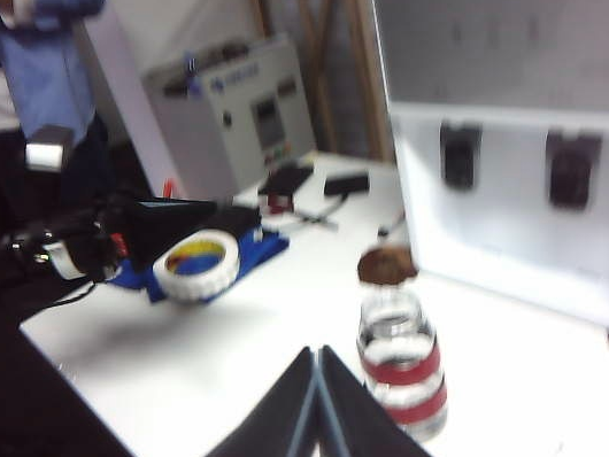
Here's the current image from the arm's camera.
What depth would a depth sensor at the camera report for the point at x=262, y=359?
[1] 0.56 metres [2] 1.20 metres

[1]

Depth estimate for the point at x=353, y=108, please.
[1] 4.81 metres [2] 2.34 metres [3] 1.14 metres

[2]

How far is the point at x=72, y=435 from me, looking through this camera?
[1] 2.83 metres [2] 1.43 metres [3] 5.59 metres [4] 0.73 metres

[2]

